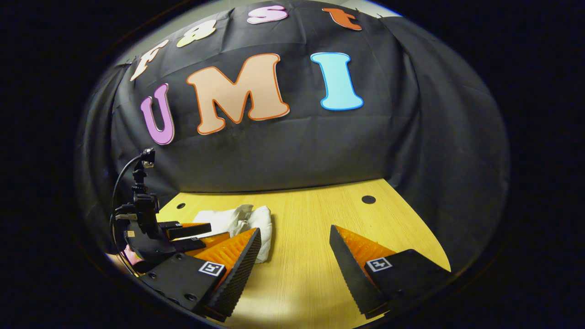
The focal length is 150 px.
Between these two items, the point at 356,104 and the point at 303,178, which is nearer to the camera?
the point at 356,104

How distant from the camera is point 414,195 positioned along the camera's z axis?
520 millimetres

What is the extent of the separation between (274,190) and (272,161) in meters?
0.152

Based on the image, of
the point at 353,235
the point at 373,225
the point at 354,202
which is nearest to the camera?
the point at 353,235

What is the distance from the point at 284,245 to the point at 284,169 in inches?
12.02

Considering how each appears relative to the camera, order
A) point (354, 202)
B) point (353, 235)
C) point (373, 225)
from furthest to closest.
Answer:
1. point (354, 202)
2. point (373, 225)
3. point (353, 235)

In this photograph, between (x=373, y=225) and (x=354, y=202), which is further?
(x=354, y=202)

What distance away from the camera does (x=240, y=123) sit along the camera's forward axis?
45.3cm

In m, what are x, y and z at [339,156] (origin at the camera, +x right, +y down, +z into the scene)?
(0.171, -0.051, 0.518)

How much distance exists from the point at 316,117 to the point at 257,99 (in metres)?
0.204

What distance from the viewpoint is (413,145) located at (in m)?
0.476

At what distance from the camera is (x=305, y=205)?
49.3cm

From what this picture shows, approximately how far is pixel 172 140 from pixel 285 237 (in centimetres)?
61.0

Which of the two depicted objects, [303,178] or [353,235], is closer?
[353,235]

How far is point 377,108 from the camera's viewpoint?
428 mm

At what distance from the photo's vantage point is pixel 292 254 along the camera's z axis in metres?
0.314

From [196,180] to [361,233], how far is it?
2.287 ft

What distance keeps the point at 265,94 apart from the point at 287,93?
0.069 meters

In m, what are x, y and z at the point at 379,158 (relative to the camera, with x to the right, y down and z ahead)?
(0.355, -0.046, 0.527)

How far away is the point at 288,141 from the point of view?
49.1 cm

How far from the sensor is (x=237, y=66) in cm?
35.0

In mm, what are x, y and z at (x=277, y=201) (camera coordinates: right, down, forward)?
(-60, 142, 529)

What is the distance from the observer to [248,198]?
557mm
